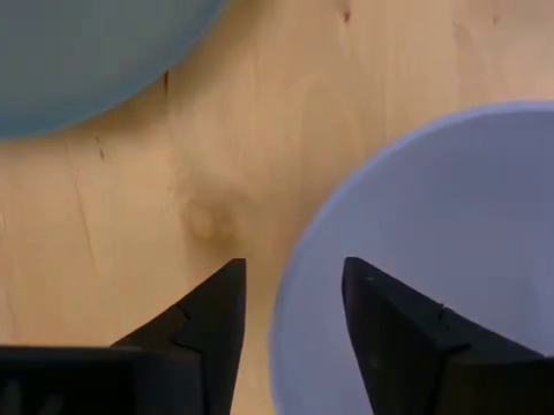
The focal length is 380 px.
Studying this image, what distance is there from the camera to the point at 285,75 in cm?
18.9

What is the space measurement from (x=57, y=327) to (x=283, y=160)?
5.85 inches

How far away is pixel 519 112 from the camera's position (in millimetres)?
127

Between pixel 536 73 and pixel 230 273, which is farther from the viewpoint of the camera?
pixel 536 73

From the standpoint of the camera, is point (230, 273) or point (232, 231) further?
point (232, 231)

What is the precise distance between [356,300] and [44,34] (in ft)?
0.624

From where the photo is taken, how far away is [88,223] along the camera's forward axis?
0.611 feet

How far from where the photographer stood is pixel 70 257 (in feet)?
0.613

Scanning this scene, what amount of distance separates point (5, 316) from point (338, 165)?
0.193 m

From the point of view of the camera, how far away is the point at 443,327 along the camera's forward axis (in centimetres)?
6.7

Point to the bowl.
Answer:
(479, 231)

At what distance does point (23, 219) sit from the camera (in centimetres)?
18.4

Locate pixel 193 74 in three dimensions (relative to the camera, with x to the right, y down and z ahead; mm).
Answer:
(-42, -67, 185)

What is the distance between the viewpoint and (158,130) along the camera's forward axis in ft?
0.610

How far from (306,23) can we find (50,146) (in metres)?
0.144

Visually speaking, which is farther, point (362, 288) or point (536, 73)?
point (536, 73)

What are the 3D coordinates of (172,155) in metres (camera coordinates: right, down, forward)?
(-0.053, -0.027, 0.187)

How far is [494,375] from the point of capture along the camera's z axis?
0.048 m
